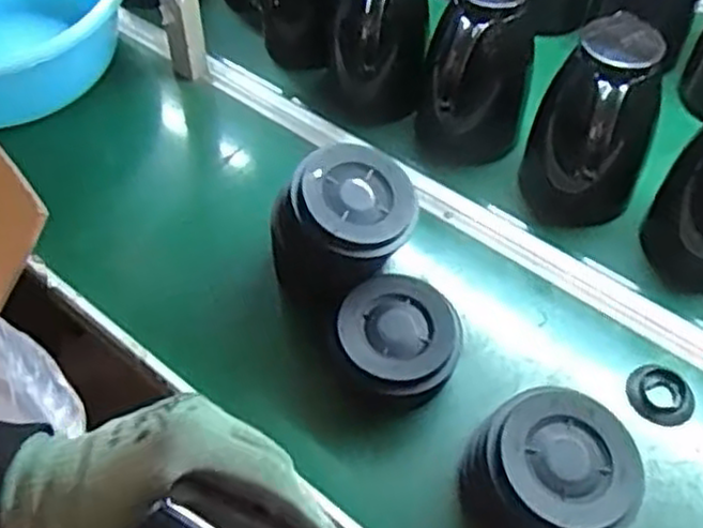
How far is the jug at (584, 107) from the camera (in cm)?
89.2
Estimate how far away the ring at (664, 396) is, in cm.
79.6
